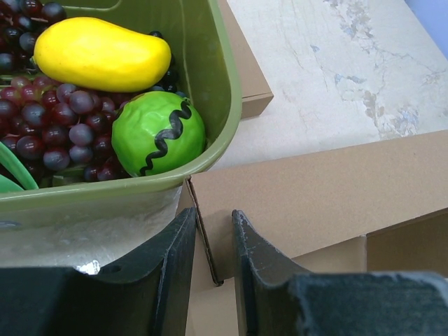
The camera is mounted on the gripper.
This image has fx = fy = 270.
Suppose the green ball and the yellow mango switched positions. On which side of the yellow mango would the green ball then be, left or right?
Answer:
left
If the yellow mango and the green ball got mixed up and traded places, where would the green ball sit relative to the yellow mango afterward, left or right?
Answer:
left
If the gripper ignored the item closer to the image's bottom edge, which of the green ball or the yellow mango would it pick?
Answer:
the yellow mango
